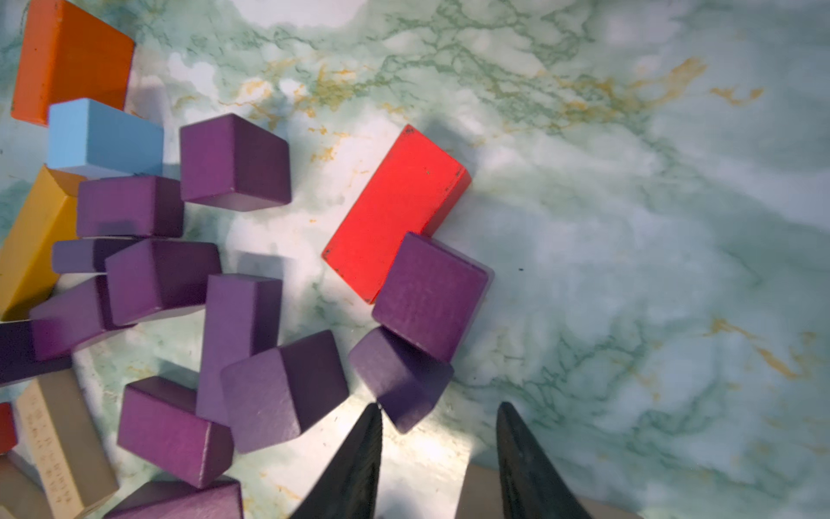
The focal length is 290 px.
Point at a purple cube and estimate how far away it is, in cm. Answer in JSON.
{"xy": [400, 382], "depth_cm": 9.2}
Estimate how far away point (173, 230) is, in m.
0.152
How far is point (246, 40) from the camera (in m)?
0.153
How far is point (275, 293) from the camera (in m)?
0.135
